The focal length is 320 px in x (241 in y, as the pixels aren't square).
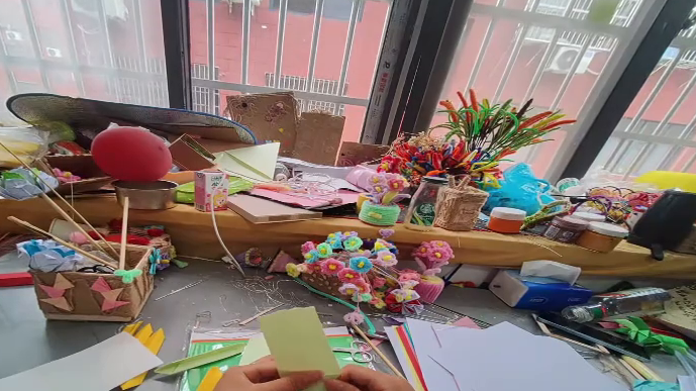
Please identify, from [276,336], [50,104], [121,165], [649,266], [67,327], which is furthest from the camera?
[50,104]

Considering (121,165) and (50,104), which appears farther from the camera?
(50,104)

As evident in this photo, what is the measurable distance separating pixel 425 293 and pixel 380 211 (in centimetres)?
20.7

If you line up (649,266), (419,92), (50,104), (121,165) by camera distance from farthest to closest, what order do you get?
(419,92)
(50,104)
(649,266)
(121,165)

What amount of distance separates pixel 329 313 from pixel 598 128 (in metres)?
1.294

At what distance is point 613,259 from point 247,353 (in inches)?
27.68

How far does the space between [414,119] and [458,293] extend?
78.4cm

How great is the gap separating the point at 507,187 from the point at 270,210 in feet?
1.893

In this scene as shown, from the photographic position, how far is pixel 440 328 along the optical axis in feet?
1.449

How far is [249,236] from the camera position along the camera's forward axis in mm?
556

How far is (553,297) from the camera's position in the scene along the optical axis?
0.589m

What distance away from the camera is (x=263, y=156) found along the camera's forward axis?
987mm

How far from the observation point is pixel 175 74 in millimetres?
1047

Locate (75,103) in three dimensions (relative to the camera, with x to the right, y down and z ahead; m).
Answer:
(-0.627, -0.276, 0.769)

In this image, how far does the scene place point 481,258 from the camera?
24.12 inches

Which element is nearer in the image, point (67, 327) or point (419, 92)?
point (67, 327)

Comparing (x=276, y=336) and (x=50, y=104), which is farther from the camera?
(x=50, y=104)

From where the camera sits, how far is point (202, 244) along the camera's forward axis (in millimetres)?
614

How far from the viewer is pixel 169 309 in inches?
15.39

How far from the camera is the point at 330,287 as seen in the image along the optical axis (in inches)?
20.07

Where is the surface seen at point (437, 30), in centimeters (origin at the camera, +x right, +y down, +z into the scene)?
(24.3, -59.4, 109.6)

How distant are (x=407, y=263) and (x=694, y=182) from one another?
1286 millimetres

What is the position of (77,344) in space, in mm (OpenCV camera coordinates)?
(-309, 220, 300)
